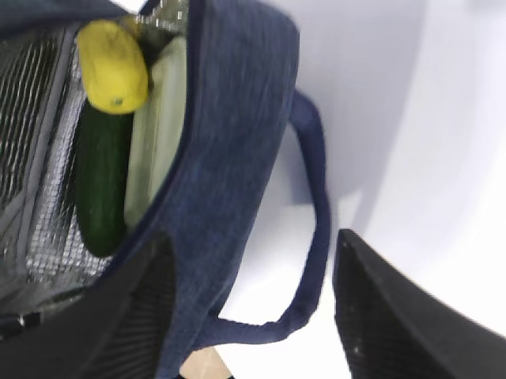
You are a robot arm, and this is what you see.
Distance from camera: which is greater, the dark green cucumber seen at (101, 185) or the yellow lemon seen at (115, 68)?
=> The dark green cucumber is deeper.
